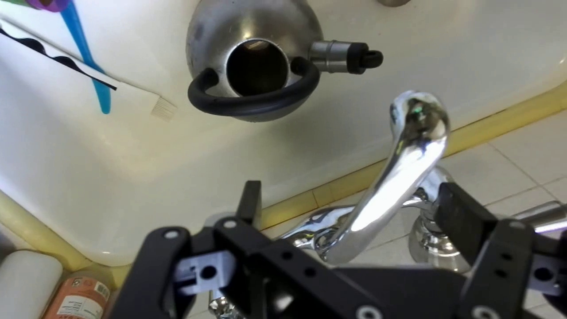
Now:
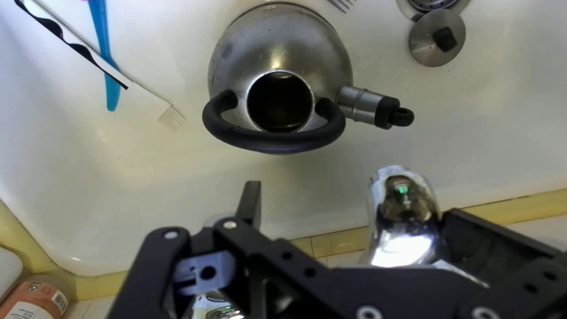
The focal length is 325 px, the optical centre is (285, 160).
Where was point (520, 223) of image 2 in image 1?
[502, 137]
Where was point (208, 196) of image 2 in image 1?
[213, 174]
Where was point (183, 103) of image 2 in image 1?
[170, 92]
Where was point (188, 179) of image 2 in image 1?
[191, 163]
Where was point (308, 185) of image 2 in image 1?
[302, 145]
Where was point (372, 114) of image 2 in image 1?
[344, 62]
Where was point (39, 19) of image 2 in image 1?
[19, 40]
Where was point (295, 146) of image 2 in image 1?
[276, 103]
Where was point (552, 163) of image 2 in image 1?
[523, 75]
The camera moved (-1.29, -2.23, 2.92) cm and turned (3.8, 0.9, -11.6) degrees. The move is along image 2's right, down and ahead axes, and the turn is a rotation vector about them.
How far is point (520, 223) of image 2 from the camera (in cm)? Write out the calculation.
Match in image 1: (502, 137)
Lens distortion: small
Without the rotation = (502, 137) rotated by (-3.8, -0.9, 11.6) degrees = (493, 202)
Parallax in x = 493 − 520 = -27 px
Pixels from centre = 493 − 285 = 208 px
Depth = (focal length × move right − pixels from centre × move ahead) ÷ parallax = (325 × (-1.29) − 208 × 2.92) ÷ (-27) = (-419.25 − 607.36) ÷ (-27) = -1026.61 ÷ (-27) = 38.0 cm
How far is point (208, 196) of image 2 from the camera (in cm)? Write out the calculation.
Match in image 1: (213, 174)
Lens distortion: small
Without the rotation = (213, 174) rotated by (-3.8, -0.9, 11.6) degrees = (204, 180)
Parallax in y = 180 − 196 = -16 px
Pixels from centre = 180 − 160 = 20 px
Depth = (focal length × move down − pixels from centre × move ahead) ÷ parallax = (325 × (-2.23) − 20 × 2.92) ÷ (-16) = (-724.75 − 58.4) ÷ (-16) = -783.15 ÷ (-16) = 48.9 cm
